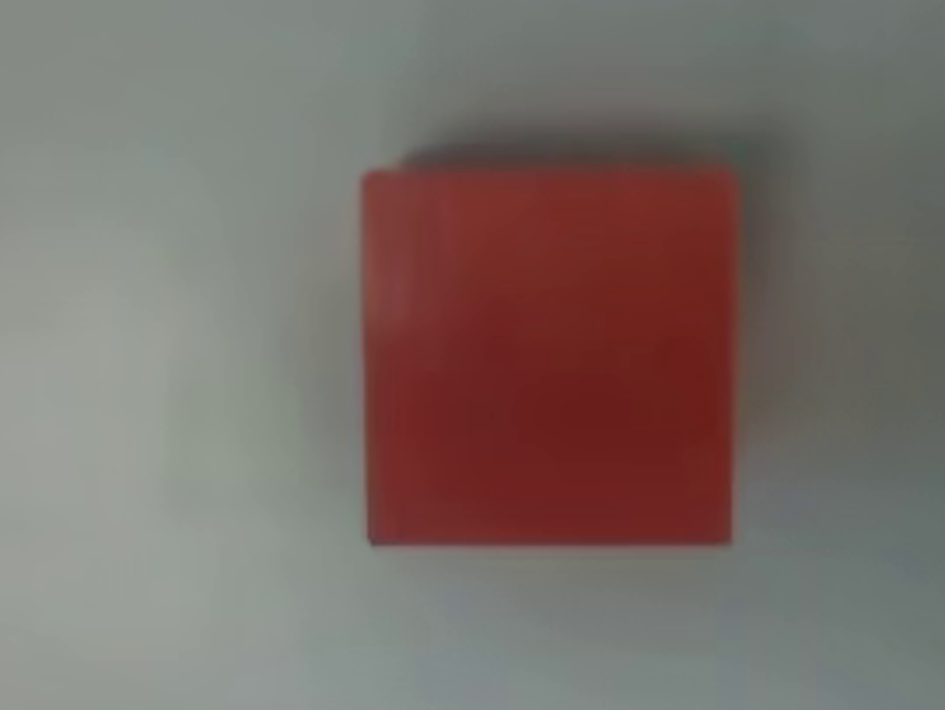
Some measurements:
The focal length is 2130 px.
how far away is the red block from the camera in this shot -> Around 22.6 cm.
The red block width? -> Around 3.9 cm.
